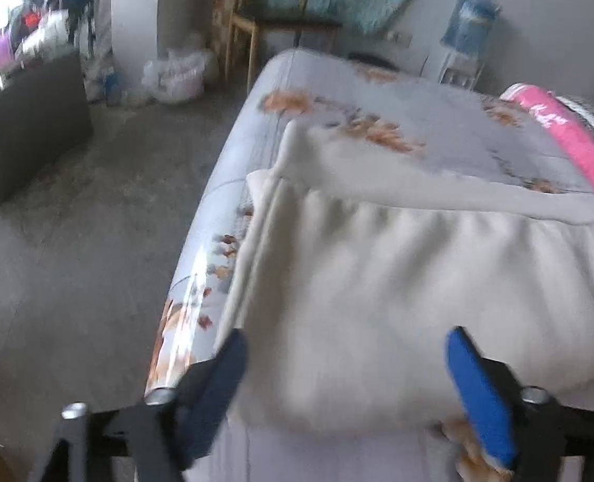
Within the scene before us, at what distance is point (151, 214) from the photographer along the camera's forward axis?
0.90m

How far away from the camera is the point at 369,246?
0.650 ft

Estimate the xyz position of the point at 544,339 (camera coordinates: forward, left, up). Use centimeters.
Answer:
(14.9, -15.0, -6.1)

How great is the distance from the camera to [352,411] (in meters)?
0.13

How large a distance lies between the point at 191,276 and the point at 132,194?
0.89m

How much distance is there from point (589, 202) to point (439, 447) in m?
0.39

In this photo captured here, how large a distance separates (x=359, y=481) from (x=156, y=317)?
2.213 feet

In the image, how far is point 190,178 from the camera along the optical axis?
1020 millimetres

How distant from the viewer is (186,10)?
4.296 feet

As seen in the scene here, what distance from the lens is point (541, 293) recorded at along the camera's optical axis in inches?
6.66

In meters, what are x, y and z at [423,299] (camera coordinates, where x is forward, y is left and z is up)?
(0.176, -0.073, -0.034)

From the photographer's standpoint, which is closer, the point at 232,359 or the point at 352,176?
the point at 232,359

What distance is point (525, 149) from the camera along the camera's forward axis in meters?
0.44

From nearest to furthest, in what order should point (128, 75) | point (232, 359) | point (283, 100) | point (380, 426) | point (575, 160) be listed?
point (232, 359), point (380, 426), point (283, 100), point (575, 160), point (128, 75)

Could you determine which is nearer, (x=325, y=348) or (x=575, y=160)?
(x=325, y=348)

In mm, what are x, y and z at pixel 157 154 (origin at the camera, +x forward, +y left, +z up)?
(1084, 524, 314)

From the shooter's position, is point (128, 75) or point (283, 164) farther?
point (128, 75)

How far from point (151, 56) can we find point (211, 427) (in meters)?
1.68

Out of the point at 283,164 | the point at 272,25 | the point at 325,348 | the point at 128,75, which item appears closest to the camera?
the point at 325,348

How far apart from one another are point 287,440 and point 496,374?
116 mm

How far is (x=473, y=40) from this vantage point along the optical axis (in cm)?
138.1

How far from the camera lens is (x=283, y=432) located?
0.478ft

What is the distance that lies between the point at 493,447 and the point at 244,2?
1.92 meters
